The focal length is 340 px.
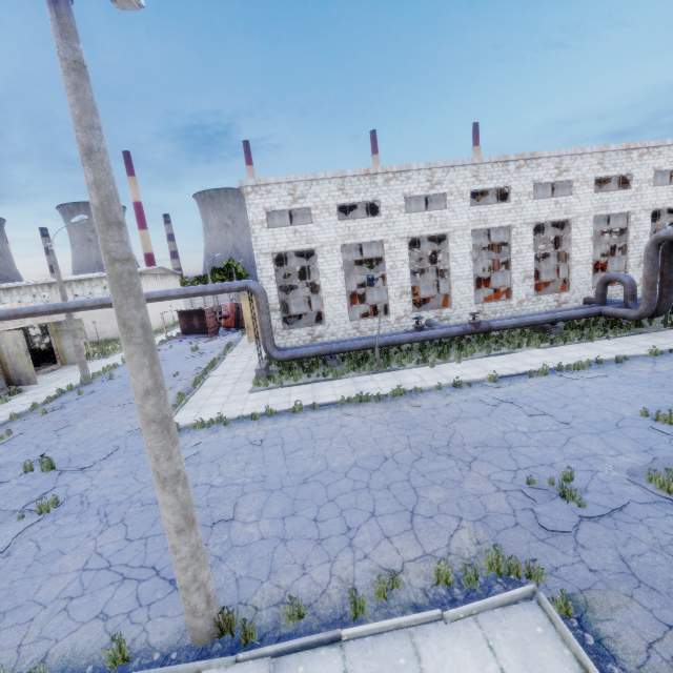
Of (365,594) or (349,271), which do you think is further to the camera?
(349,271)

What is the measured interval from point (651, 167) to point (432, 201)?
17.1 m

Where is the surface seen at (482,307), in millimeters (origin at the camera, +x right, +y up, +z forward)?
(10347, 2054, 23906)

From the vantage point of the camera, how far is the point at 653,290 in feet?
56.2

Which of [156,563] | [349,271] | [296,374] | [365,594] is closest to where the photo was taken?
[365,594]

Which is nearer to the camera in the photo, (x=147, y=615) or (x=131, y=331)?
(x=131, y=331)

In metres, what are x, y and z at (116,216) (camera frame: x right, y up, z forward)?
(-2.65, 1.45, 4.05)

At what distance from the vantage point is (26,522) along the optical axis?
8484 millimetres

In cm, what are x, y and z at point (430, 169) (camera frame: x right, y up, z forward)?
(611, 1082, 2184)

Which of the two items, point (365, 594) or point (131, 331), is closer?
point (131, 331)

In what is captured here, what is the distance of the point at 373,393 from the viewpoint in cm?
1434

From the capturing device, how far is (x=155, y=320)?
45.5 meters

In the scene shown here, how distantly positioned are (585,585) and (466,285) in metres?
20.3

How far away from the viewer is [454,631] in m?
4.88

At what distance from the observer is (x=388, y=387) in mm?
14859

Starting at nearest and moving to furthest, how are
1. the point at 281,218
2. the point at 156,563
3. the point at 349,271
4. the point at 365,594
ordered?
the point at 365,594, the point at 156,563, the point at 281,218, the point at 349,271

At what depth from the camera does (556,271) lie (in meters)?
38.9

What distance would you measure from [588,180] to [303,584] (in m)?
29.0

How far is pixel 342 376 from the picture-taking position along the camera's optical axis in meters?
16.8

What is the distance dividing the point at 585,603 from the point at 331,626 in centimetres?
383

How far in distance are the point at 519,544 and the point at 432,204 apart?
35340 mm

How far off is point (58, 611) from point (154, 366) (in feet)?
17.6

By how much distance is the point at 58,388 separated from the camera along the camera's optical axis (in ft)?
66.1
